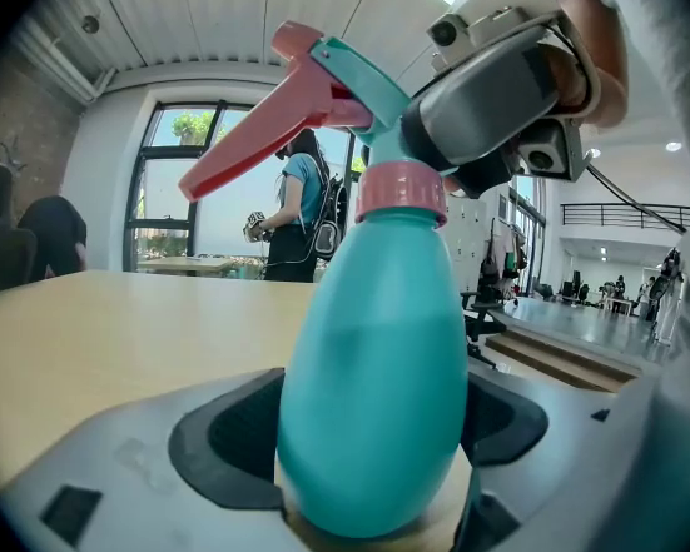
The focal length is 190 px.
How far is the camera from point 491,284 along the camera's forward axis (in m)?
2.725

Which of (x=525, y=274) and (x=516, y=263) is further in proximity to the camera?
(x=525, y=274)

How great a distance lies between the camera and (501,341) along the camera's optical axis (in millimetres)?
1750

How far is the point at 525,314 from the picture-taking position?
2329 millimetres

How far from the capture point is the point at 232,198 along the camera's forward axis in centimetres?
192.9

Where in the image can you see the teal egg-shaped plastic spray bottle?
(380, 396)

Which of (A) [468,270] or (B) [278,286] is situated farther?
(A) [468,270]

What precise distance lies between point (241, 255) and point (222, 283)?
172.3cm

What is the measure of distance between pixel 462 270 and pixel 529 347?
1246 mm

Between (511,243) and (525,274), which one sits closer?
(511,243)

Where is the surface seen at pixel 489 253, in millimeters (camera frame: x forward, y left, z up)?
(2668, -2415, 388)

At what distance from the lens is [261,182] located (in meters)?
2.001

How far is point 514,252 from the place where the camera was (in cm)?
245.0

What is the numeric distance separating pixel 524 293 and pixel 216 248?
709.7cm

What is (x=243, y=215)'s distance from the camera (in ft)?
6.562

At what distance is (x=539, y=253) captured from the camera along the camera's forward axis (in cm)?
424.5

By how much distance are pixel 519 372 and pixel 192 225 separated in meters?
3.777

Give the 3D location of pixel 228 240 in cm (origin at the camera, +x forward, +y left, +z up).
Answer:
(198.4, 132.0, 39.3)
